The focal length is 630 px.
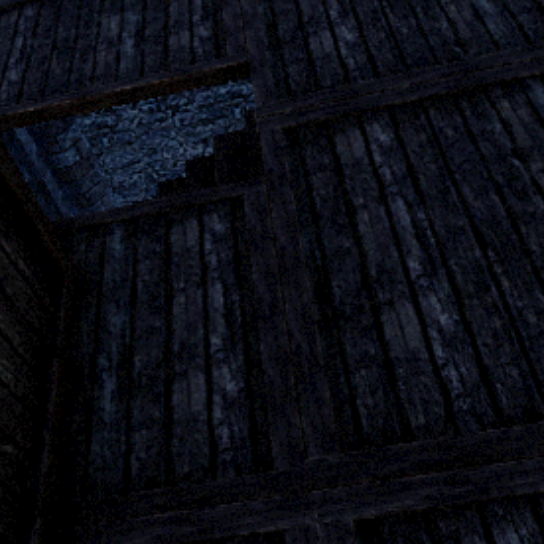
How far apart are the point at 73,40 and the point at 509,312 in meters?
4.93

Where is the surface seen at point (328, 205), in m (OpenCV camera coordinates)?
(0.36, -0.40, 4.22)

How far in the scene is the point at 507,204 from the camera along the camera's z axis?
399 centimetres

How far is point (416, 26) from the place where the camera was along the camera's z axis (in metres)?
5.46

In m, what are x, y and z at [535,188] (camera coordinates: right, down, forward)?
(1.61, -0.48, 4.03)

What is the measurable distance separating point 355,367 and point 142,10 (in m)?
4.68

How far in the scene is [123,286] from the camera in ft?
13.2

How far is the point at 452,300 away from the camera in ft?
11.7

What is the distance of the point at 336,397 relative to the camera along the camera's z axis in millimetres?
3251

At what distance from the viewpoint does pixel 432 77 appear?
4902 mm

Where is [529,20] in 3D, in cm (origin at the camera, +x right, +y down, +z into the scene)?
(197, -189, 524)

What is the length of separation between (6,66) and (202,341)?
4092 mm

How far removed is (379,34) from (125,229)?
8.89ft

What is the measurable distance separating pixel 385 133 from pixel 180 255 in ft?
5.58

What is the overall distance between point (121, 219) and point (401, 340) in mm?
2148

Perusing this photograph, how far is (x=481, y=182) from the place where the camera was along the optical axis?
4.14m

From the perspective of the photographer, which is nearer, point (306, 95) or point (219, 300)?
point (219, 300)

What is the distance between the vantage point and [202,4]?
20.8 ft

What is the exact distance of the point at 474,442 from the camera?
9.64ft
